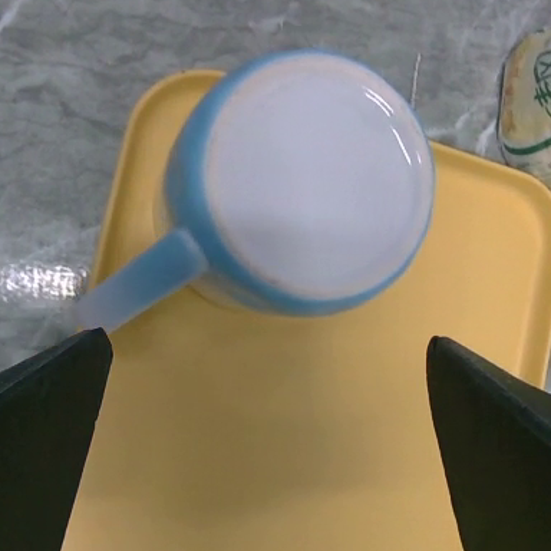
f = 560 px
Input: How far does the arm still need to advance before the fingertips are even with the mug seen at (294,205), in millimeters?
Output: 38 mm
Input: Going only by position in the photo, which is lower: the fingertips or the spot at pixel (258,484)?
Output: the spot at pixel (258,484)
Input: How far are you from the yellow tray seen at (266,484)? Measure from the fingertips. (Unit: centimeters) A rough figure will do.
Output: 12 cm
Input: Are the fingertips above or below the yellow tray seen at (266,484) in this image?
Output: above
